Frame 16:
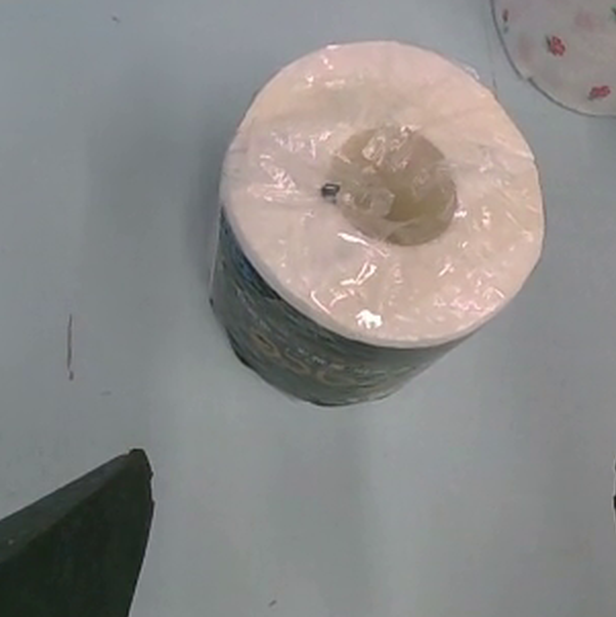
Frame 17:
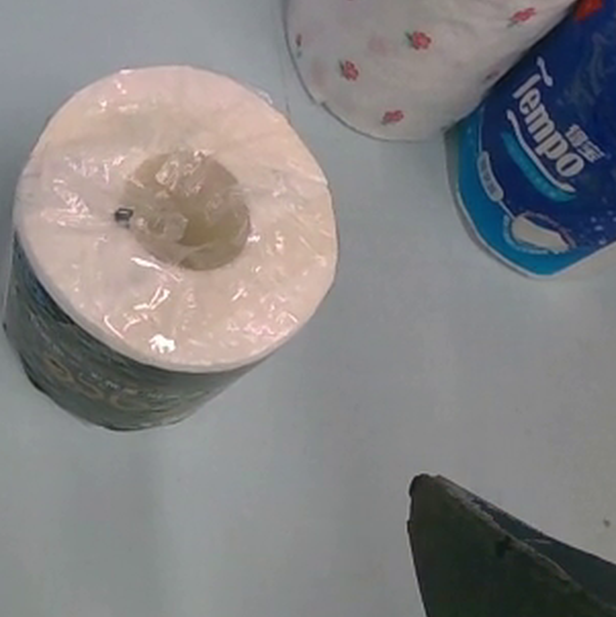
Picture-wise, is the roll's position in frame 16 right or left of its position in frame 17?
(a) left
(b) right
(b)

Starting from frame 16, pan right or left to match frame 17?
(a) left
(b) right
(b)

